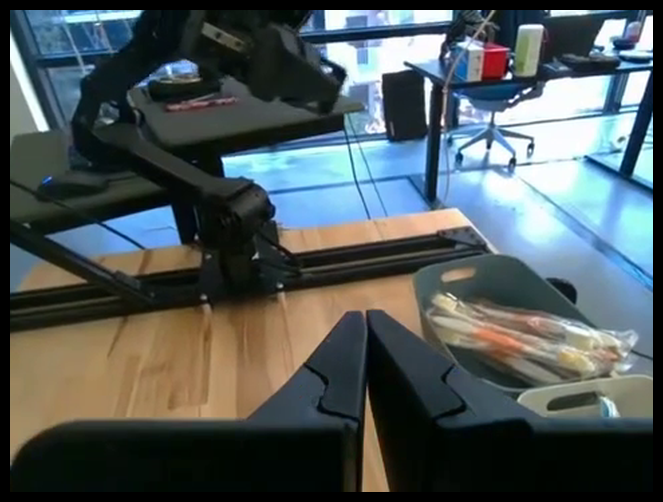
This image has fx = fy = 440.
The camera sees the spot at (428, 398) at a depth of 63 millimetres.
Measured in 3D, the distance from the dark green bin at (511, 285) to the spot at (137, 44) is 528 millimetres.
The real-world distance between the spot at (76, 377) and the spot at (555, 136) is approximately 3873 millimetres.
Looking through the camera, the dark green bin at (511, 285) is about 541 millimetres away.
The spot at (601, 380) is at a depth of 374 millimetres.
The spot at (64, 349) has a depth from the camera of 554 millimetres.
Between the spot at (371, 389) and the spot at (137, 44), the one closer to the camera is the spot at (371, 389).
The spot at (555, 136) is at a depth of 3543 millimetres.
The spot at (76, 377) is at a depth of 510 millimetres.
